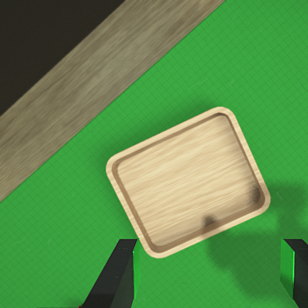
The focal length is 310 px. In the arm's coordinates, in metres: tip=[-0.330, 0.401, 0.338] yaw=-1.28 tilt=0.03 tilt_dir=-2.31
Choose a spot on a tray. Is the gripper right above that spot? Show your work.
Tray: at (189, 182)
Going straight down, the gripper lands at: (190, 170)
Offset right in the picture ≈ -0.001 m
Offset up in the picture ≈ -0.017 m
Picture right, in the arm's axes = (cos(yaw), sin(yaw)) = (cos(-1.28), sin(-1.28)) = (0.287, -0.958)
Picture up, in the arm's axes = (-sin(yaw), cos(yaw)) = (0.958, 0.287)
Move = offset right · picture right + offset up · picture up = -0.001 · (0.287, -0.958) + (-0.017) · (0.958, 0.287) = (-0.017, -0.004) m
Goal = tip + move = (-0.330, 0.401) + (-0.017, -0.004) = (-0.347, 0.397) m
Distance to move = √((-0.017)² + (-0.004)²) = 0.017 m
Lined up (within 0.02 m)? 0.017 < 0.02, so yes
